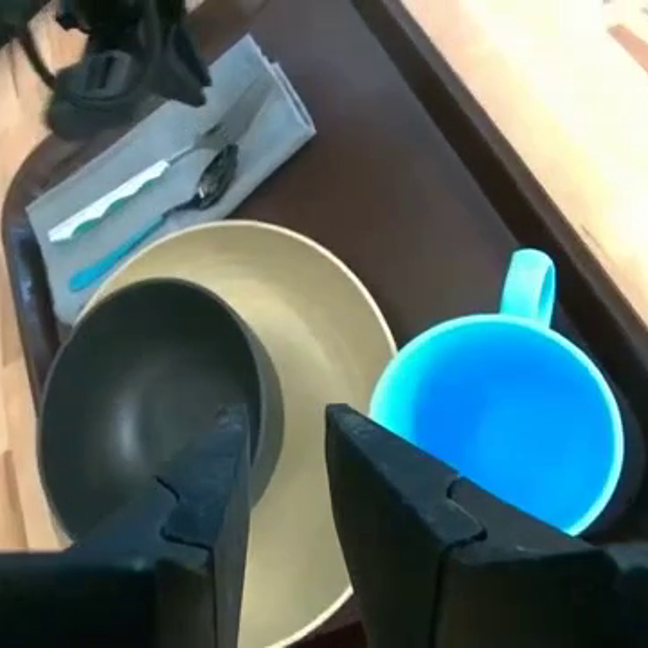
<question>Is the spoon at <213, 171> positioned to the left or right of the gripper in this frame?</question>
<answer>left</answer>
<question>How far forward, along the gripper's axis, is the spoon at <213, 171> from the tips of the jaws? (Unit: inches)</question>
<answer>13.2</answer>
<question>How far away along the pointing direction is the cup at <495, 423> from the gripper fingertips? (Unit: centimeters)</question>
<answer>14.3</answer>
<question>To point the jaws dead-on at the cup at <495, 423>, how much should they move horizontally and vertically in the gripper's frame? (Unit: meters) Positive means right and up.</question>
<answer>[0.109, -0.082]</answer>
